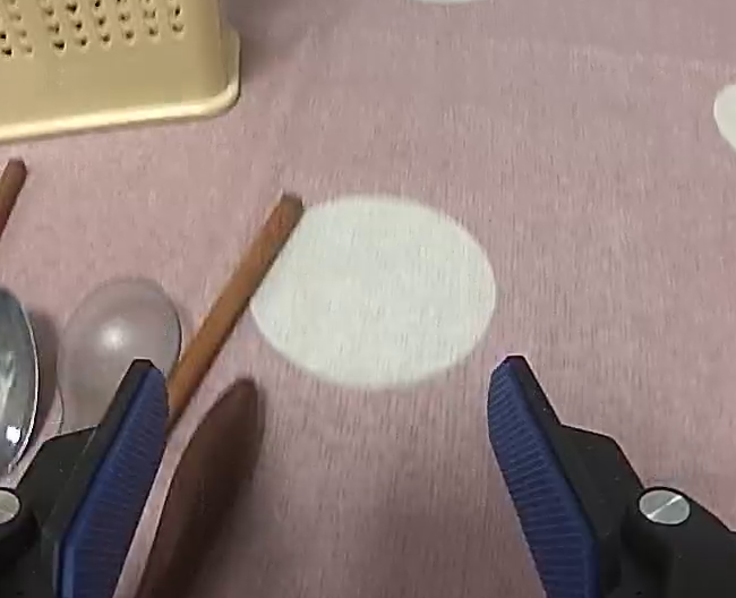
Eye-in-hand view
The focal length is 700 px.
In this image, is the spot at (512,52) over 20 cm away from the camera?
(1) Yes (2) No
1
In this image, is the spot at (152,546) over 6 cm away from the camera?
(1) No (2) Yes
2
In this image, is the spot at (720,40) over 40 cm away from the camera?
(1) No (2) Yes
1
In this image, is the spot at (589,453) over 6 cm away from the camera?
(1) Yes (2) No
1
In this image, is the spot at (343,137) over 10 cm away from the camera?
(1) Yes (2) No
1
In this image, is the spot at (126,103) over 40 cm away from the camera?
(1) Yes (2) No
2
